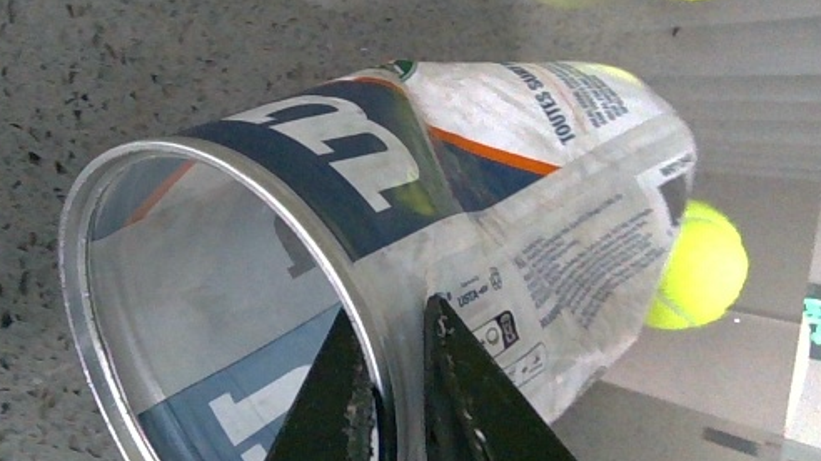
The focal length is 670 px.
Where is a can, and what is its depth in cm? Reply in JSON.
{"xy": [516, 189], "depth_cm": 13.6}
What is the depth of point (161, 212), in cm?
13.8
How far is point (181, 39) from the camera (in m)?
0.16
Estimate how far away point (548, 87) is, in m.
0.16
